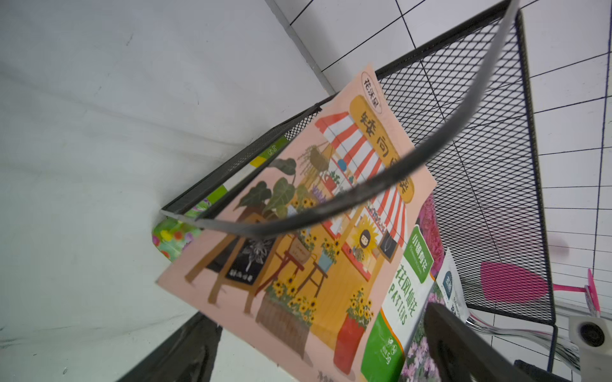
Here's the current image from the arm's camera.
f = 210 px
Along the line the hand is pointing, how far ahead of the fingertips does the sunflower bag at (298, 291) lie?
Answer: 1.0 centimetres.
